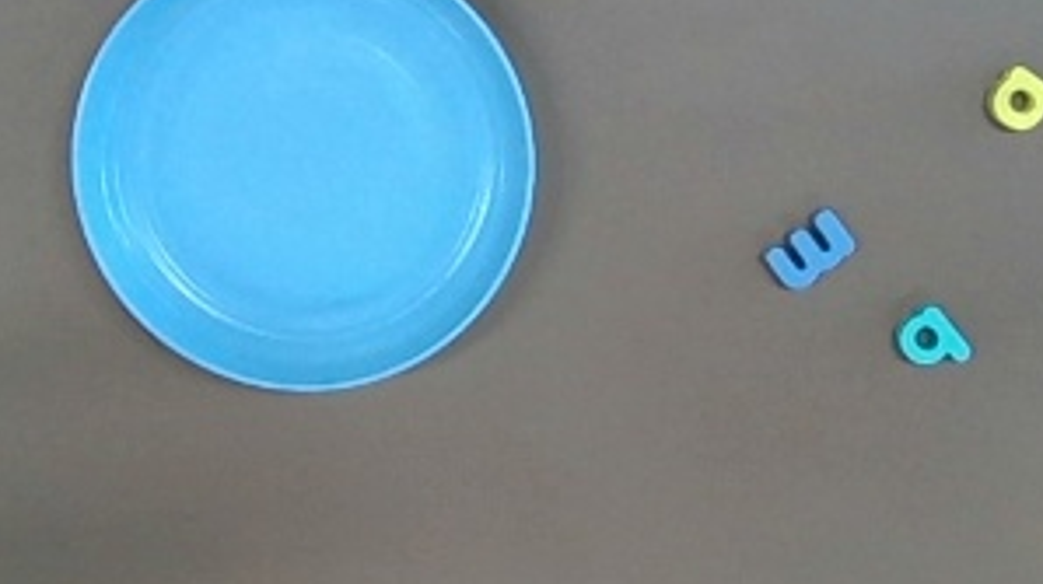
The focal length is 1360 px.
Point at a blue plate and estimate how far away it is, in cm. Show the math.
Pixel: (299, 145)
Edges: (75, 162), (533, 162)
Size in pixels = 533 - 75 = 458 px
Actual size: about 19.7 cm
Distance from the camera = focal length * actual size / size in pixels = 1360 * 19.7 / 458 = 58.5 cm
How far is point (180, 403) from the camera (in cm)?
62.3
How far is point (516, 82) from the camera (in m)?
0.575
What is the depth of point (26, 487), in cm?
62.8
